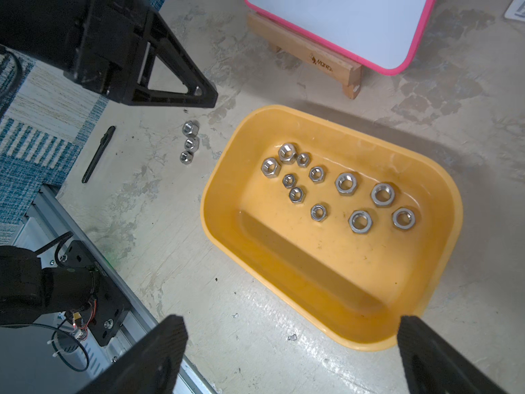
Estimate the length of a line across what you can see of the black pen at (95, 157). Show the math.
Real size: about 13.0 cm
Edges: (82, 182), (113, 126)
Apparent size = sqrt((113 - 82)^2 + (182 - 126)^2) = 64 px
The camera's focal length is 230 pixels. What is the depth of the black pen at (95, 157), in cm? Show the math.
Distance from the camera = focal length * real size / apparent size = 230 * 13.0 / 64 = 46.7 cm
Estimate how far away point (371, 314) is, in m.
0.238
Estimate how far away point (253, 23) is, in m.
0.328
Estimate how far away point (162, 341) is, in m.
0.081
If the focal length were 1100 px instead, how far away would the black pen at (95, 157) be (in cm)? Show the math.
Distance from the camera = focal length * real size / apparent size = 1100 * 13.0 / 64 = 223.4 cm
